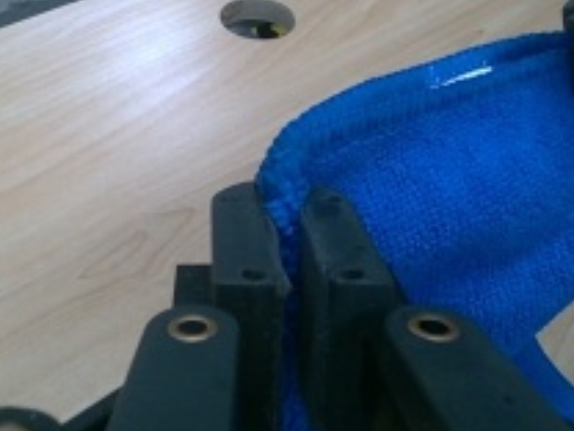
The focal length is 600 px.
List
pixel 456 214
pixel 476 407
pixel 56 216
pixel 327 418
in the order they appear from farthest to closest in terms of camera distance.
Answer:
pixel 56 216, pixel 456 214, pixel 327 418, pixel 476 407

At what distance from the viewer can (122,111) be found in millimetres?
315

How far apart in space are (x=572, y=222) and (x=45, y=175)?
229 millimetres

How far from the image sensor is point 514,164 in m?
0.13

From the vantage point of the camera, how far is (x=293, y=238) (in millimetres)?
96

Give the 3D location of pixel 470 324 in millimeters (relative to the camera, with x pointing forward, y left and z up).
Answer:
(72, -21, -13)

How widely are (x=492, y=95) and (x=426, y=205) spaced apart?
34 mm

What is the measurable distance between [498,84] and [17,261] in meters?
0.20

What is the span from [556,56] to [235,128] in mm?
199

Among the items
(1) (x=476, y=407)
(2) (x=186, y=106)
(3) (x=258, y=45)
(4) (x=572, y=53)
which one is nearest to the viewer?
(1) (x=476, y=407)

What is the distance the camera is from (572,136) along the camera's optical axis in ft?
0.48

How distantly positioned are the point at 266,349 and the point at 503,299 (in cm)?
6.9

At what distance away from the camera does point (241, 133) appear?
31.6 centimetres

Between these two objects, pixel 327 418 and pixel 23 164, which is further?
pixel 23 164

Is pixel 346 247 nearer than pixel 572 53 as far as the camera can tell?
Yes

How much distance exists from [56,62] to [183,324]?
12.14 inches

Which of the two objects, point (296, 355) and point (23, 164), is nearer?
point (296, 355)

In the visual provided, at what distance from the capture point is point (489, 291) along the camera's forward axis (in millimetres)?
129

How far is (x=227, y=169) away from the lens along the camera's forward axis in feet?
0.98

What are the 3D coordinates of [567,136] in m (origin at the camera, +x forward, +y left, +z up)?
(0.146, -0.064, 0.018)

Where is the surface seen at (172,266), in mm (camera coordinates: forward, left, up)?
(258, 50, -22)

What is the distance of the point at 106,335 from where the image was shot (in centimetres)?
23.2

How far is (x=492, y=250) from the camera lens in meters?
0.12
